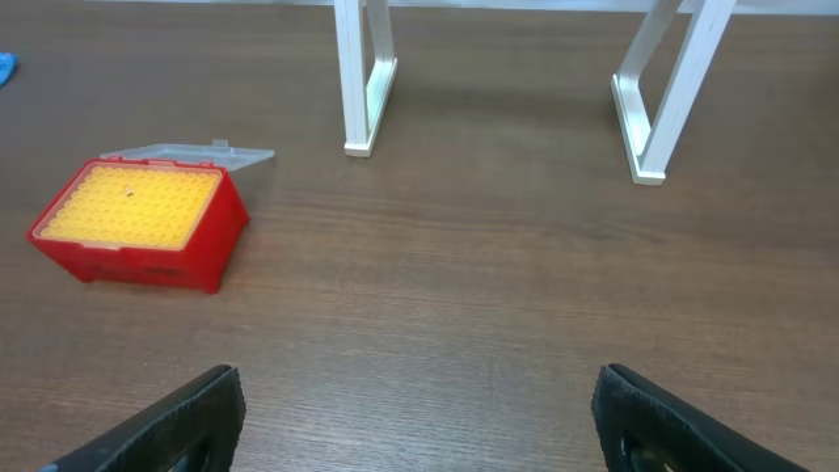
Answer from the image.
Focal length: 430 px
Measured sideways from the fingers, the position of the box at pixel (138, 224) is 209 mm left.
